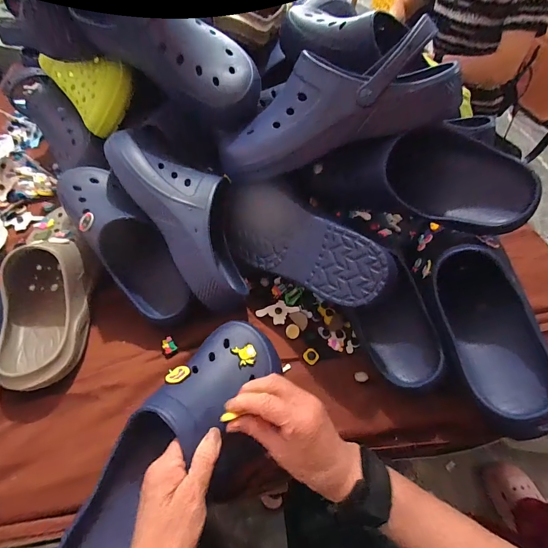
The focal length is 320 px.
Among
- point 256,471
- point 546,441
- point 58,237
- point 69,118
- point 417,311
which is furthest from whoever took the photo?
point 546,441

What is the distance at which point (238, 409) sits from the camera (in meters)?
0.30

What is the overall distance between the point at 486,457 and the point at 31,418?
104.5 centimetres

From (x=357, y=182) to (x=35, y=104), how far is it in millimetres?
566

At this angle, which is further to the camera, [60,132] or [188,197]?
[60,132]

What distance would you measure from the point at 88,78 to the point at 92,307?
1.225 feet

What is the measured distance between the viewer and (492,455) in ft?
2.88

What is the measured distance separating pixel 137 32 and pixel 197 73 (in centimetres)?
8.9

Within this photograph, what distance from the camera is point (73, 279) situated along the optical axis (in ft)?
1.38

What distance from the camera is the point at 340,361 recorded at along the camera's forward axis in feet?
1.45

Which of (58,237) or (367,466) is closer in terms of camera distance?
(367,466)

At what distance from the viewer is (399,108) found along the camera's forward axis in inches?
14.54

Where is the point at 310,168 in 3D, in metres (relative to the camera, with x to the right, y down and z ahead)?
(0.053, -0.152, 0.465)

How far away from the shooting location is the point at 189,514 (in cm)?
25.6

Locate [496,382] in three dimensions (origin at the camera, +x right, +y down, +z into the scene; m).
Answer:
(0.241, 0.118, 0.351)

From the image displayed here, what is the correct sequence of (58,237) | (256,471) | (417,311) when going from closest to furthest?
(256,471)
(417,311)
(58,237)

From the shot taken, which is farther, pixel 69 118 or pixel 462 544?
pixel 69 118

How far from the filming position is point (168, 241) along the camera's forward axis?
1.328 ft

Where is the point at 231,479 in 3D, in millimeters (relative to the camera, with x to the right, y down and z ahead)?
(-46, 224, 354)

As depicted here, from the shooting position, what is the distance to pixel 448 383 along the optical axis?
1.327ft

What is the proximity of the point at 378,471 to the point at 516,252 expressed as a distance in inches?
20.38

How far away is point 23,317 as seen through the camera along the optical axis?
439 mm

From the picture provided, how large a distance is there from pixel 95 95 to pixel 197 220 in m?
0.30
